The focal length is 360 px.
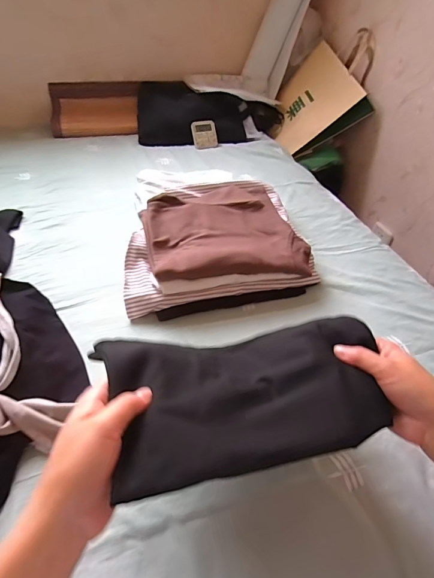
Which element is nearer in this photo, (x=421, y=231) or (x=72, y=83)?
(x=421, y=231)

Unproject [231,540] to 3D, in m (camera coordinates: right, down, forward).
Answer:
(0.016, 0.279, 0.404)

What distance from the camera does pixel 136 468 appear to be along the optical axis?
25.8cm

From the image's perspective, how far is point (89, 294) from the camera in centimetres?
65.6

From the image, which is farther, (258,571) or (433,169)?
(433,169)

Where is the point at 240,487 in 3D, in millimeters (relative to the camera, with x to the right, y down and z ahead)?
(29, 241, 440)

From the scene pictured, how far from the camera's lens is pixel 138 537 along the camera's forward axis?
39.1cm

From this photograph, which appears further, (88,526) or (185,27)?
(185,27)

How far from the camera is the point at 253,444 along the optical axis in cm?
29.9

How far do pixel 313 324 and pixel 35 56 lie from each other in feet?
4.516

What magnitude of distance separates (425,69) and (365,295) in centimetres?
69.3

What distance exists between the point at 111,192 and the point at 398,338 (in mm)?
698

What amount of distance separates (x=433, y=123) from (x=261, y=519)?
102.5 centimetres

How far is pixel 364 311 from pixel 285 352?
0.334 m

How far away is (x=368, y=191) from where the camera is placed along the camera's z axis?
120.6 cm

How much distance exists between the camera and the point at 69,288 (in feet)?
2.162

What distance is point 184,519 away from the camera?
400 millimetres

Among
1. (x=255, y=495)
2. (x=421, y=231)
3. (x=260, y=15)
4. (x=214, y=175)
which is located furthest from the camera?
(x=260, y=15)

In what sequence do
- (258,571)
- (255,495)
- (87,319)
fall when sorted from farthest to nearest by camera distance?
(87,319), (255,495), (258,571)

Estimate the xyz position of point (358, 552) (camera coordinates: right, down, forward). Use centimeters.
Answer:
(15.8, 29.6, 40.8)

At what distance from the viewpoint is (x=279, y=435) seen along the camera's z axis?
0.311m

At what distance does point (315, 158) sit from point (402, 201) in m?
0.314

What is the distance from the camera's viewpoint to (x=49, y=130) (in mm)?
1181
